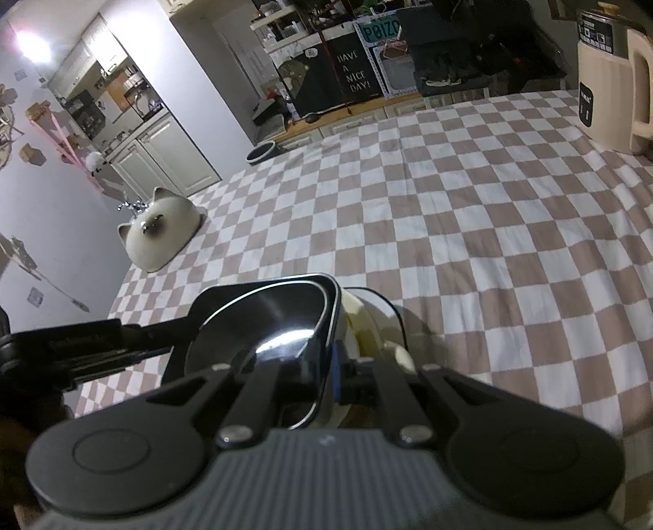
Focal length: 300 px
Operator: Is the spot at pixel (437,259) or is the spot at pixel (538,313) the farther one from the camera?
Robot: spot at pixel (437,259)
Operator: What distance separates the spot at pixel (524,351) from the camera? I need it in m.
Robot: 0.219
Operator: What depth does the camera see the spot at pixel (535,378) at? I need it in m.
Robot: 0.200
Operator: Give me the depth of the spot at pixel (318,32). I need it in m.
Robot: 1.387
